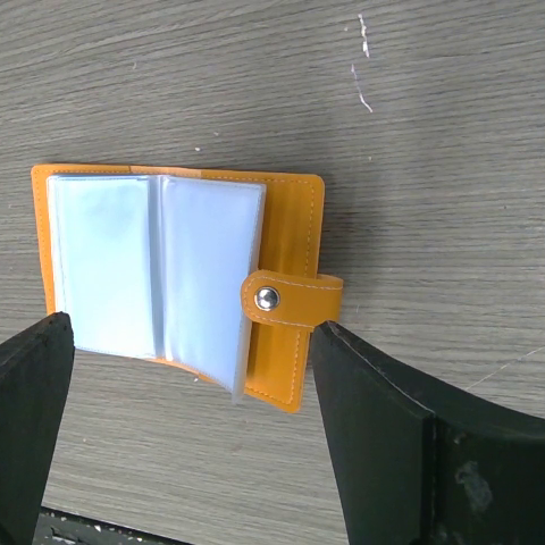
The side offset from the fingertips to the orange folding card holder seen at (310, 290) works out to 0.05 m right.
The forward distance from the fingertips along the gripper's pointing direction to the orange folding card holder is 0.04 m.
